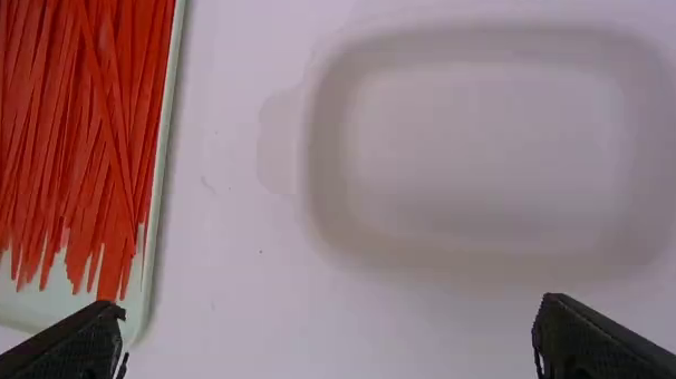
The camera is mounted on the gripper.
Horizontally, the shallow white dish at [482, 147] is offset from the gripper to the right.
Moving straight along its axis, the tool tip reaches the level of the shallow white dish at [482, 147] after 16.3 cm.
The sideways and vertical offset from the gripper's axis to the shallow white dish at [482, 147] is 8.9 cm right and 3.0 cm down.
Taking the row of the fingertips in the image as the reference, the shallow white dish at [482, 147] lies above it.
